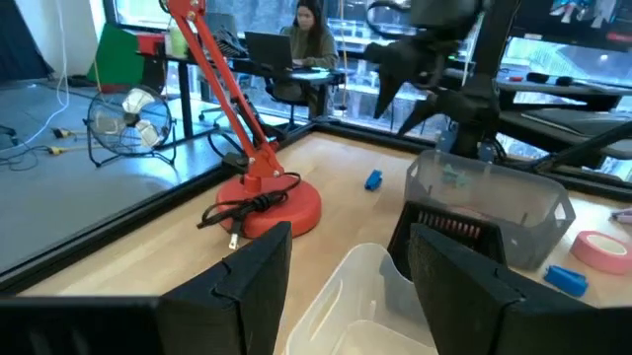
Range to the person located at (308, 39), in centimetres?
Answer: 247.0cm
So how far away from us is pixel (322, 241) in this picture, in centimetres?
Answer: 41.2cm
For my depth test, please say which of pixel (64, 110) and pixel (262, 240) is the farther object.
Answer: pixel (64, 110)
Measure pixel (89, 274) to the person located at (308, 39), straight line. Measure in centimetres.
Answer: 246.0cm
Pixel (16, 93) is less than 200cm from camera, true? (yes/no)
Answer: no
